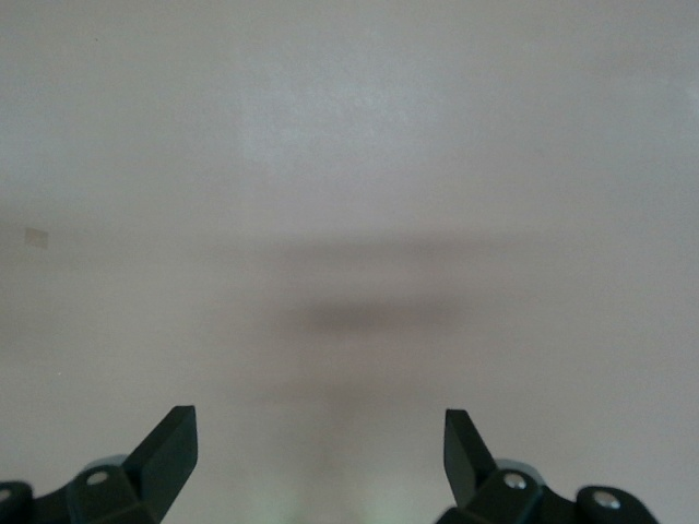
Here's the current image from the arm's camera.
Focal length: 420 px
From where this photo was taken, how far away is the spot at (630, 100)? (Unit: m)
The range from the camera to the spot at (630, 100) is 0.509 metres.

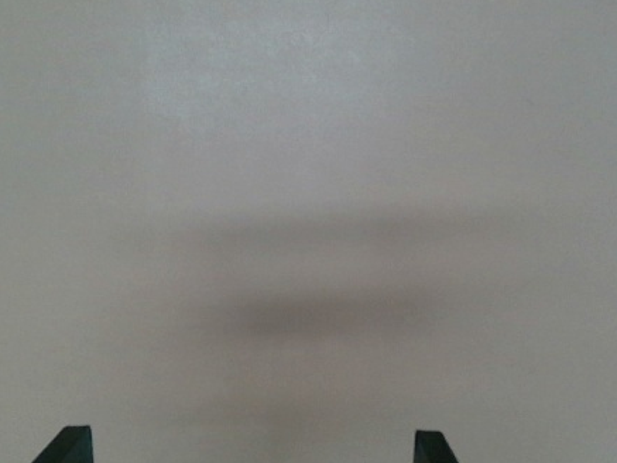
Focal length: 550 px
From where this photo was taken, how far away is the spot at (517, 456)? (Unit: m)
The range from the camera to the spot at (517, 456) is 0.606 metres.

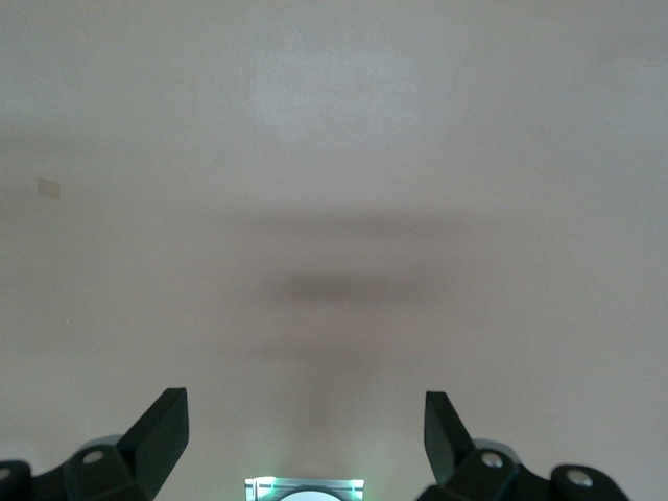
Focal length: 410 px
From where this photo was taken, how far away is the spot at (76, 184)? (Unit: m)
The range from the camera to the spot at (76, 184) is 0.538 metres.

